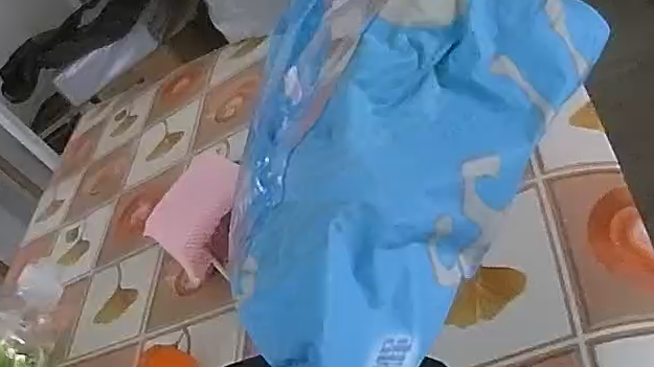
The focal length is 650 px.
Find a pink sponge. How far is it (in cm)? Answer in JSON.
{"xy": [183, 224], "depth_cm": 45.6}
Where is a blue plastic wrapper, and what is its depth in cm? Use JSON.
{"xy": [415, 83], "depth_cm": 7.9}
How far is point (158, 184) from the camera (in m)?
0.586
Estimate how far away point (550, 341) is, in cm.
25.8
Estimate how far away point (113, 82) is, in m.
1.479
